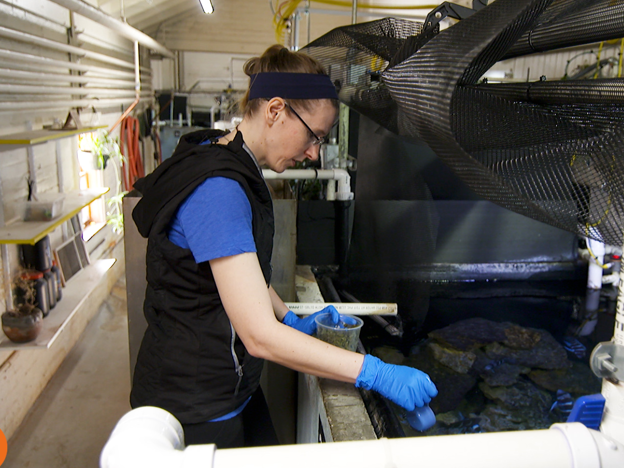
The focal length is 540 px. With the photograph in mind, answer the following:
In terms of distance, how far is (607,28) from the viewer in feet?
3.80

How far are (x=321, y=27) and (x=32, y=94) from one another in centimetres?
707

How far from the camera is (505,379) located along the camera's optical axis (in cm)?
275

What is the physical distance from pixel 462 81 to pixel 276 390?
172 cm

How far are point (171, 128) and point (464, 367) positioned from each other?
5622 millimetres

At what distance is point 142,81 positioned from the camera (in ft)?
29.4

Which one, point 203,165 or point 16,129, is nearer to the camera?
point 203,165

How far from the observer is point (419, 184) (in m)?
3.67

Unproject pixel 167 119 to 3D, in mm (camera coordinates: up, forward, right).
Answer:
(1772, 8719, -2213)

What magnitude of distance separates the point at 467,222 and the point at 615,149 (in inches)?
115

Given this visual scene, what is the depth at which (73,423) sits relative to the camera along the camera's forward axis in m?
3.45

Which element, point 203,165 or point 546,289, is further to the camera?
point 546,289

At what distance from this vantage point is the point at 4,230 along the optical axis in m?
3.33

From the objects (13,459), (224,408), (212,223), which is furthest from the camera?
(13,459)

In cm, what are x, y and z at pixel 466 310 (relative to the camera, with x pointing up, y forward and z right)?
(-55, 374, 110)

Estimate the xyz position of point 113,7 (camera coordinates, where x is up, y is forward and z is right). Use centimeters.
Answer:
(247, 622, -214)

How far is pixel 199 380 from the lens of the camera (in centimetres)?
136

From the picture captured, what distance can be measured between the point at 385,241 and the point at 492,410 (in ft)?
4.89

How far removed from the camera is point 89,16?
423cm

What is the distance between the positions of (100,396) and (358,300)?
6.01 feet

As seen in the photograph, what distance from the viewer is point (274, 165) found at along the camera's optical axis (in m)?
1.46

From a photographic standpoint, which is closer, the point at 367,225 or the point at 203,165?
the point at 203,165

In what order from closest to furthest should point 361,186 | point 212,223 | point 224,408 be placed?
point 212,223
point 224,408
point 361,186
